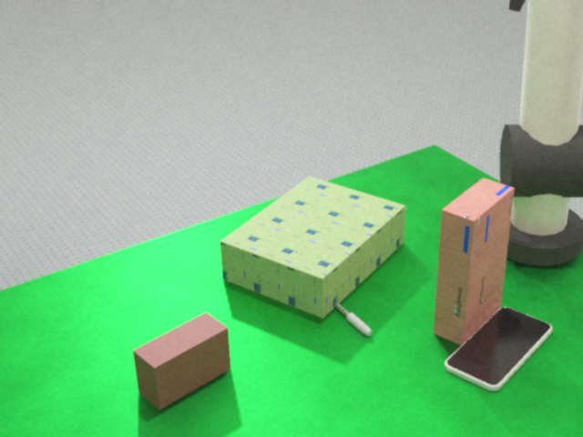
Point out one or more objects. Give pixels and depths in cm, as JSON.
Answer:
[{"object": "phone", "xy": [498, 348], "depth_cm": 113.2}]

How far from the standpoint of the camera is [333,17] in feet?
14.514

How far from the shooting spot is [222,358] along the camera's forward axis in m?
1.106

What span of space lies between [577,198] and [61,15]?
2693 mm

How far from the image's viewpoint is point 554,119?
1.221 meters

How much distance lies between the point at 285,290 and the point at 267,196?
5.869ft

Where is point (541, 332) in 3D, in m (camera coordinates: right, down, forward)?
(0.304, 0.139, 1.156)

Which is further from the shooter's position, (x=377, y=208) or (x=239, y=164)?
(x=239, y=164)

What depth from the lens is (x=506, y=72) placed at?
3820 millimetres

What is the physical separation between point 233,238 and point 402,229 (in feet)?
0.800

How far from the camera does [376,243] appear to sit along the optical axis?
4.181ft

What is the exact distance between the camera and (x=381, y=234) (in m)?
1.278

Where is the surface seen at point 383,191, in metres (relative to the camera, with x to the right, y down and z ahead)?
(0.142, -0.042, 1.478)

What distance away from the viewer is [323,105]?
358.5cm

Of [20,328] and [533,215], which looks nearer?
[20,328]

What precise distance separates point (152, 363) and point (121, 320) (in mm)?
182

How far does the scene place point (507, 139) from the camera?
126.5 centimetres

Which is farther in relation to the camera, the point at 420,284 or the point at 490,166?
the point at 490,166
